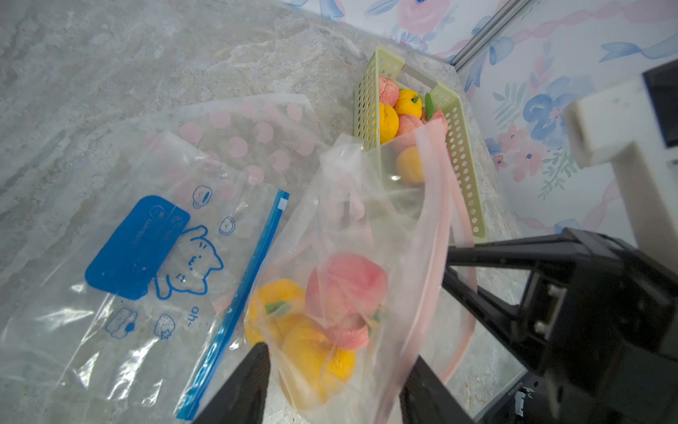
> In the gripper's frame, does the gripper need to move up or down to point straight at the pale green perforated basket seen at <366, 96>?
Up.
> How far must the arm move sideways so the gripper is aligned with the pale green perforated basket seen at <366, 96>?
Right by 0.054m.
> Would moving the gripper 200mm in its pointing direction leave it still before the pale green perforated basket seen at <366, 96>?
Yes.
